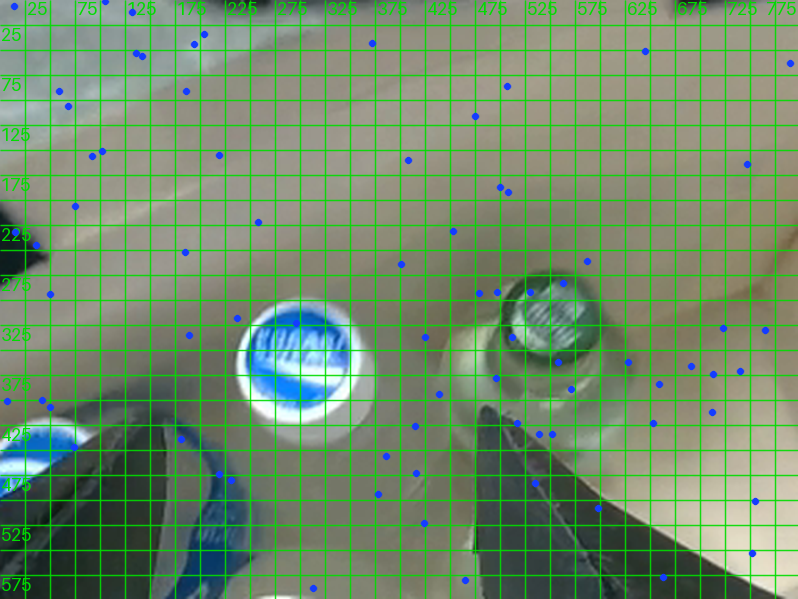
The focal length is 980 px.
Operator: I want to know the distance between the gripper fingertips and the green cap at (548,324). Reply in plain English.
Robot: From the fingertips, the distance to the green cap at (548,324) comes to 12.5 centimetres.
